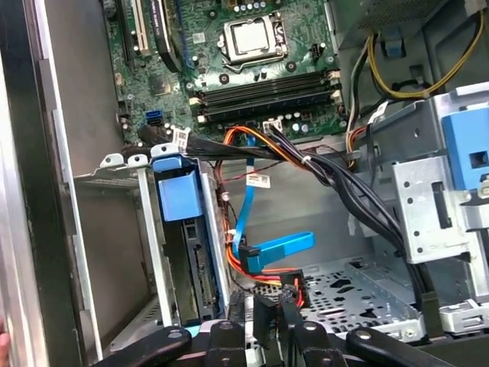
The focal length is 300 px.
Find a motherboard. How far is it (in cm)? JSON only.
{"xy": [208, 66], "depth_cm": 33.3}
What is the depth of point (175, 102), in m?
0.332
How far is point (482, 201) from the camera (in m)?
0.177
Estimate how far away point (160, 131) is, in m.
0.319
